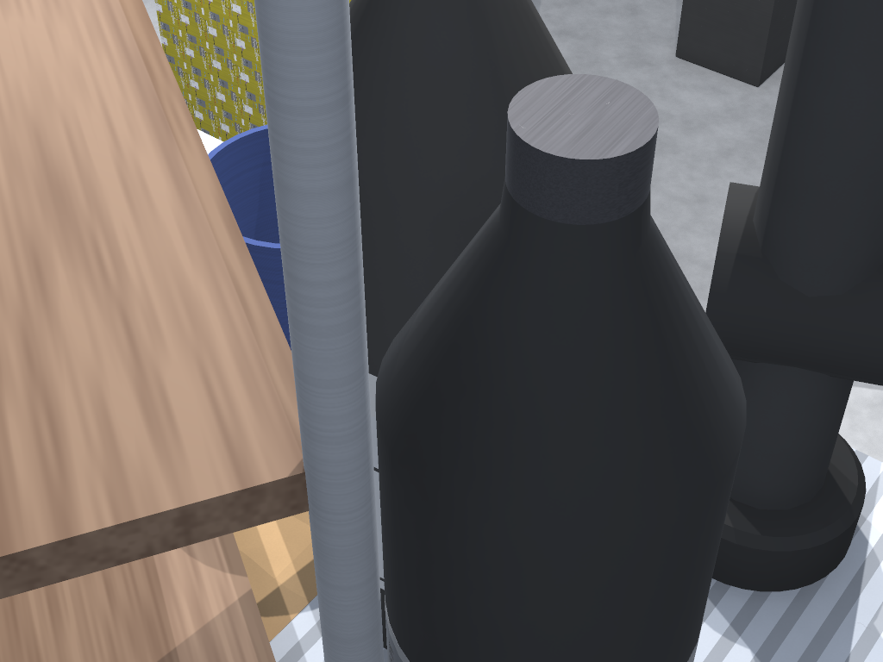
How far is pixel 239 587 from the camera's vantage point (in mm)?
550

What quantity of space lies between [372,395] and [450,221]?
81 mm

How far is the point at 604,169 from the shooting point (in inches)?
10.26

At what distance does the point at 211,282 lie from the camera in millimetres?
309

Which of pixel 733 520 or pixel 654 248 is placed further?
pixel 733 520

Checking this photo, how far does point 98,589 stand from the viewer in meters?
0.550

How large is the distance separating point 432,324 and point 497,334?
2.3cm

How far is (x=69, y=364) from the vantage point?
0.951ft

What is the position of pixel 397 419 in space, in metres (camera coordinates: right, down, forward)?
(-0.010, 0.020, 0.309)

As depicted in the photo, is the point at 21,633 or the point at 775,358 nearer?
the point at 775,358

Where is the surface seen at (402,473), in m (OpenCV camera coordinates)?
(-0.009, 0.032, 0.308)

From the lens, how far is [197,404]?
28.1 centimetres

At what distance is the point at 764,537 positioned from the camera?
540mm

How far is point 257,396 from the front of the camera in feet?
0.928

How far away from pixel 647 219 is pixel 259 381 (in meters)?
0.088

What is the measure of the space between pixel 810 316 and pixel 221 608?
0.838 feet

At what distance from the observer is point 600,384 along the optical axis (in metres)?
0.283

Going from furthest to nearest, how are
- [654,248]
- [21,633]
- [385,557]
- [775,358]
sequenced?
1. [21,633]
2. [775,358]
3. [385,557]
4. [654,248]

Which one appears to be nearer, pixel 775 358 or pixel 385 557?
pixel 385 557

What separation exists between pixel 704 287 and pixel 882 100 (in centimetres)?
168.7

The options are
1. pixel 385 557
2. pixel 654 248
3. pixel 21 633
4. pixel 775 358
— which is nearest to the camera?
pixel 654 248

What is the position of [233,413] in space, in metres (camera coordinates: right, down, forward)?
(-0.043, 0.017, 0.279)

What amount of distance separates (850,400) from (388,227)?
161.7 cm
